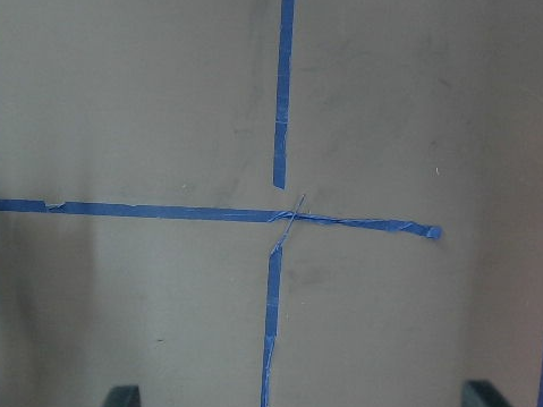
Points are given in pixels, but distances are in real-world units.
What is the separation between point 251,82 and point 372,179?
0.124 metres

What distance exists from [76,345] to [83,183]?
0.135 meters

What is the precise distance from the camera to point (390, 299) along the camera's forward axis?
43.7 centimetres

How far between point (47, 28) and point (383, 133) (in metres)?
0.277

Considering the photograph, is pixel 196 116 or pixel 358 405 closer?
pixel 196 116

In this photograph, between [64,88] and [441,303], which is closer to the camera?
[64,88]

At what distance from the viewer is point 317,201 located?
427 millimetres

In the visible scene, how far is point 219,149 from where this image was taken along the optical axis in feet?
1.378

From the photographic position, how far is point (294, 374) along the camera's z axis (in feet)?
1.443

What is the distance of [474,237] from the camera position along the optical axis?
17.10 inches

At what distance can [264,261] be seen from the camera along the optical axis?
0.430 meters

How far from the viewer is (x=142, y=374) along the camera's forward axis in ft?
1.428

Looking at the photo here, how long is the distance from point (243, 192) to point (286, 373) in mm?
156

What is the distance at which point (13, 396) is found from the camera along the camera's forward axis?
0.433m

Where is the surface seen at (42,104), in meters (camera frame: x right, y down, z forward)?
(-0.181, -0.078, 0.412)

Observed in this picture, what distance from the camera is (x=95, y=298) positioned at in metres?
0.428

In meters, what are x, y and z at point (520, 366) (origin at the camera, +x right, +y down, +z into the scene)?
(0.209, 0.137, 0.446)

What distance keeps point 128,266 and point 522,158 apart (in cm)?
33.0

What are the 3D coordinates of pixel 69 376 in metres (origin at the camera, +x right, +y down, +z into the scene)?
(-0.168, 0.145, 0.433)

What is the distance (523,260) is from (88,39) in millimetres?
392
